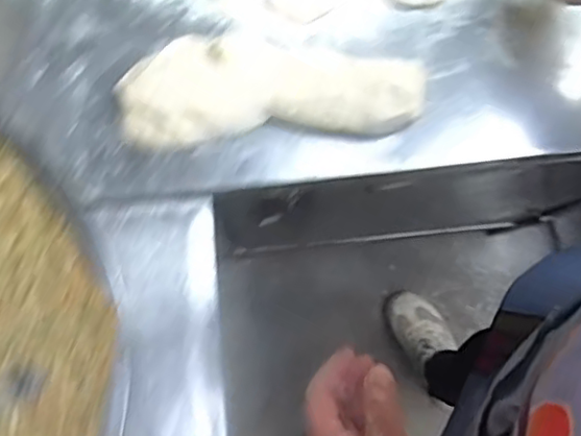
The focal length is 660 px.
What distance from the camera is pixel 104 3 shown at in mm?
600

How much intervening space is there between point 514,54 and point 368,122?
0.16 meters

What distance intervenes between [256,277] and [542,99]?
2.513ft

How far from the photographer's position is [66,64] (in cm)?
59.1

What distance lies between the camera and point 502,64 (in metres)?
0.61

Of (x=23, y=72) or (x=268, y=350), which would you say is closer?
(x=23, y=72)

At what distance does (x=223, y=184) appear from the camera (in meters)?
0.59

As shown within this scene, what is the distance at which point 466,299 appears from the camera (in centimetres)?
134.2

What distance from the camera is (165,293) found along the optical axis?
0.59 m

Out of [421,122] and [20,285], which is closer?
[20,285]

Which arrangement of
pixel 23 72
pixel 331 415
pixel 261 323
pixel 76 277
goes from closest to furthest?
pixel 331 415
pixel 76 277
pixel 23 72
pixel 261 323

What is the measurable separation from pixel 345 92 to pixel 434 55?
108 millimetres

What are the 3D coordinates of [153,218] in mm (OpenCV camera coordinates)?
(-123, 0, 585)

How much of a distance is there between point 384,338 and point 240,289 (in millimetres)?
314

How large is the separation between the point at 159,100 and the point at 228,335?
2.722ft

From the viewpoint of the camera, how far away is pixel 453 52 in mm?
608

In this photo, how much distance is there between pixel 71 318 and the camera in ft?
1.42

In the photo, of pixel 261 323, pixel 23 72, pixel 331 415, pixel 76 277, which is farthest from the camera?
pixel 261 323

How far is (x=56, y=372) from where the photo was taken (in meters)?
0.42

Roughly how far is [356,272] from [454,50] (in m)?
0.77

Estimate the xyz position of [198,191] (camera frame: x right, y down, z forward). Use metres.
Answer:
(-0.083, -0.024, 0.585)

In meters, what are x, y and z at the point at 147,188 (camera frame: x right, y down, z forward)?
(-0.128, -0.027, 0.581)

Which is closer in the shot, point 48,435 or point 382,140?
point 48,435
